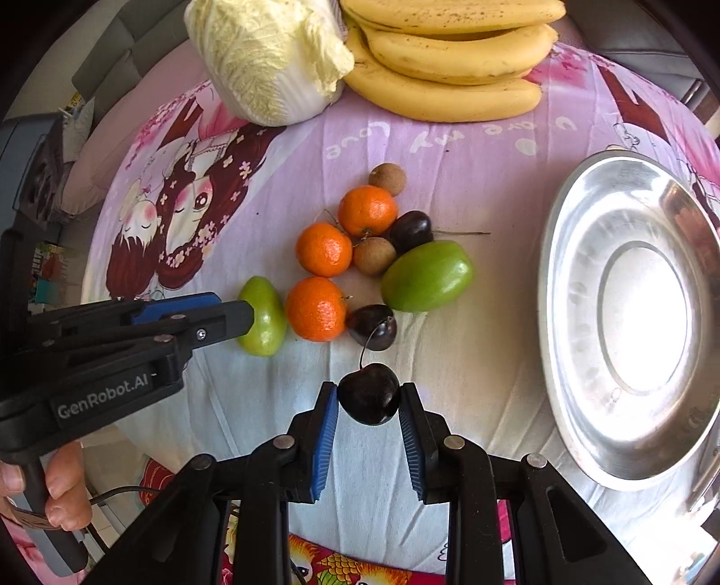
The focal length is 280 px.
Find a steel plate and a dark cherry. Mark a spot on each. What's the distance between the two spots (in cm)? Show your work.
Steel plate: pixel (580, 396), depth ≈ 13.1 cm
Dark cherry: pixel (369, 400), depth ≈ 11.4 cm
Gap in the image plane ≈ 13.6 cm
Depth gap = 13.1 - 11.4 = 1.7 cm
Distance = √(gap in the image plane² + depth gap²) = √(13.6² + 1.7²) = 13.7 cm
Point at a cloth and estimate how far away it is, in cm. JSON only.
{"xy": [486, 189], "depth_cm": 16.0}
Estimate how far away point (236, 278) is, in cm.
20.7
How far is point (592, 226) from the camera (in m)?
0.14
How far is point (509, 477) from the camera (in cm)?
6.3
